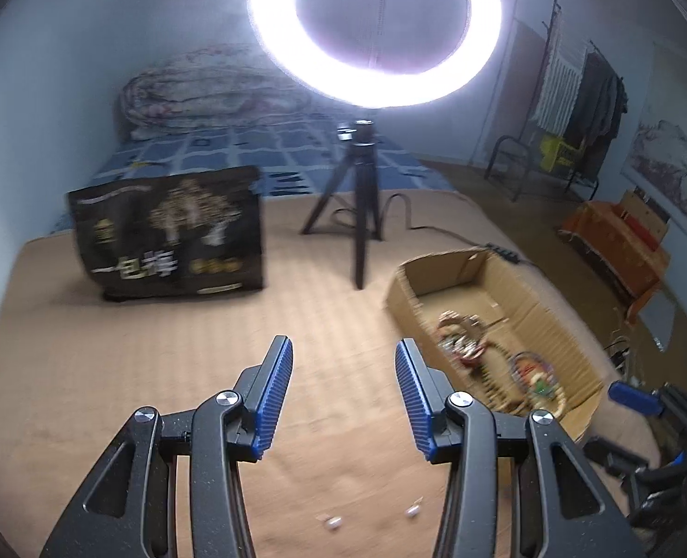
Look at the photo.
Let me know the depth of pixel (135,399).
20.2 cm.

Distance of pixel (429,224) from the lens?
50.7 cm.

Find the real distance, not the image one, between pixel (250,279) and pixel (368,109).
23.0 cm.

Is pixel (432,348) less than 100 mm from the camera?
No.

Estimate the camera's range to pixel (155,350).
24.6 cm.

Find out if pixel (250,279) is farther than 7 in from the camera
Yes.

